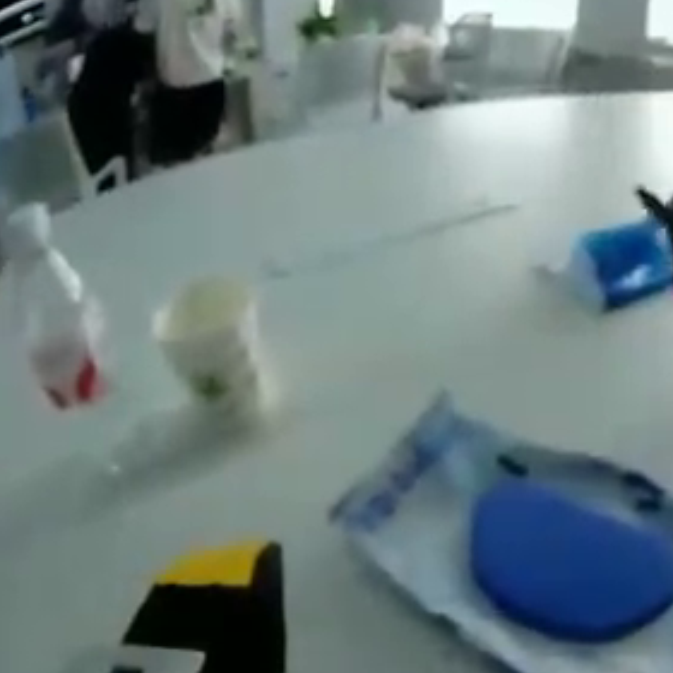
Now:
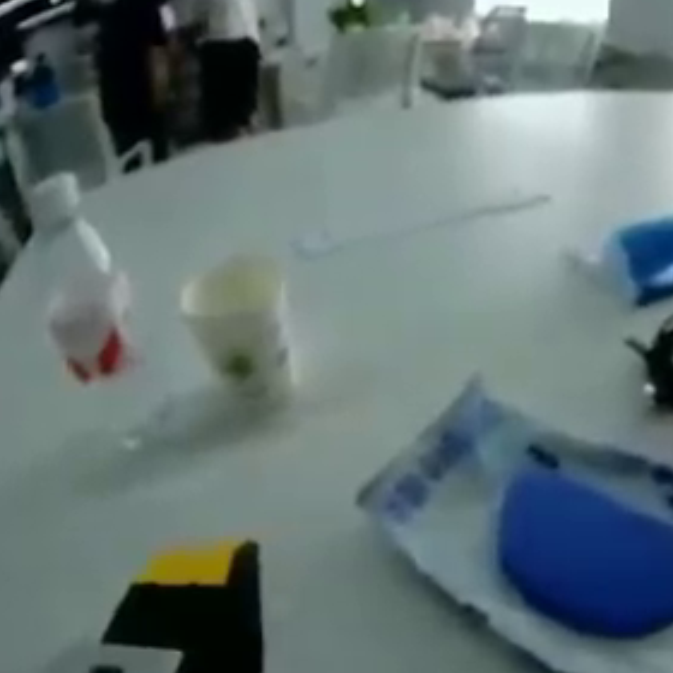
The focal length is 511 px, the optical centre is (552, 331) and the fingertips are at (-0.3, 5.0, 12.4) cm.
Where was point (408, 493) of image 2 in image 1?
[379, 507]
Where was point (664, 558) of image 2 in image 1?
[634, 563]
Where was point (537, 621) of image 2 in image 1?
[508, 628]
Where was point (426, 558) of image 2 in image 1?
[398, 570]
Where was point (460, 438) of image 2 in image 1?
[430, 451]
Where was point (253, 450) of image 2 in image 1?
[228, 469]
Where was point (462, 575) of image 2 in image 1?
[434, 586]
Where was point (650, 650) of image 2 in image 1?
[621, 654]
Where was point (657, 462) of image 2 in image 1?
[627, 468]
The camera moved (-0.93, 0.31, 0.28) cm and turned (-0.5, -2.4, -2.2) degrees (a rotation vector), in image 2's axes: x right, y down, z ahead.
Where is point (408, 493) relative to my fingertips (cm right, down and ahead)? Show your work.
In image 1: (379, 507)
Lens distortion: too large to triangulate
Estimated depth ≈ 23.0 cm
Right of the camera ≈ -6.9 cm
Down from the camera ≈ 7.8 cm
Offset = (right, down, depth) - fingertips = (-6.9, 7.8, 23.0) - (-0.3, 5.0, 12.4) = (-6.6, 2.8, 10.6) cm
Between the fingers? no
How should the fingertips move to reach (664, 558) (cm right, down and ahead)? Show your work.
In image 1: (634, 563)
Lens distortion: too large to triangulate
Estimated depth ≈ 21.6 cm
Right of the camera ≈ 5.2 cm
Down from the camera ≈ 10.5 cm
Offset = (right, down, depth) - fingertips = (5.2, 10.5, 21.6) - (-0.3, 5.0, 12.4) = (5.5, 5.5, 9.2) cm
Between the fingers? no
